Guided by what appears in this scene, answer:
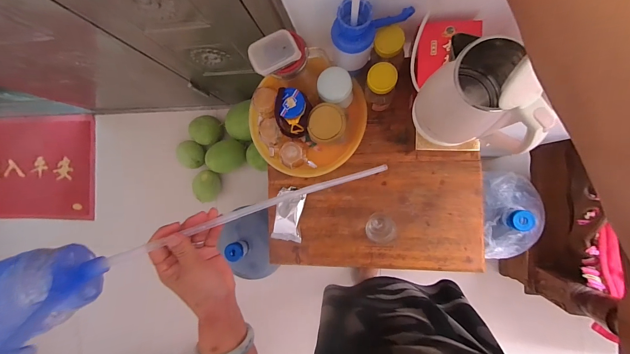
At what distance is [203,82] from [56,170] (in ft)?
3.311

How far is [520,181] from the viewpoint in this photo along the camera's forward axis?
2.640 feet

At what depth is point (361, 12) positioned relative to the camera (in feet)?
1.829

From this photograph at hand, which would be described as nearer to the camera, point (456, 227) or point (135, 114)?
point (456, 227)

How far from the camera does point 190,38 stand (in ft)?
2.482

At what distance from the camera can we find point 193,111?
1542 millimetres

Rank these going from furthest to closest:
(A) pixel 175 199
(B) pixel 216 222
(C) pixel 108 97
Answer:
1. (A) pixel 175 199
2. (C) pixel 108 97
3. (B) pixel 216 222

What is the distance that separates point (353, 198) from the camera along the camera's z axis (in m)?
0.751

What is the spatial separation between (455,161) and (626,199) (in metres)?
0.554

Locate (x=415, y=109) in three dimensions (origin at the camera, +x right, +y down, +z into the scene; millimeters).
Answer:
(209, -141, 573)

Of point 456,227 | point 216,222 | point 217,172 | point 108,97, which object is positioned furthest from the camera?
point 108,97

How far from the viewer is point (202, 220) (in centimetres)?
34.9

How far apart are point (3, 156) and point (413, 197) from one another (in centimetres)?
198.9

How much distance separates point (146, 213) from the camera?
5.124 ft

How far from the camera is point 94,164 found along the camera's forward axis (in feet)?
4.659

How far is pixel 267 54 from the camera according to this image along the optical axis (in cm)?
54.1

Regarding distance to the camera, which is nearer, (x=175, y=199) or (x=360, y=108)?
(x=360, y=108)

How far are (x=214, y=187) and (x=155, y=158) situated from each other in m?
0.534

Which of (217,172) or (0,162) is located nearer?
(217,172)

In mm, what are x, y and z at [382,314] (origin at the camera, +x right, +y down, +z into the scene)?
(138, 281, 563)

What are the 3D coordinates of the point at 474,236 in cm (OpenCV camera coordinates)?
(40.0, 15.0, 69.1)

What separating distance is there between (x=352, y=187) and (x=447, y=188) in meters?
0.244

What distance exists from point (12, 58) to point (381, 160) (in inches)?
51.04
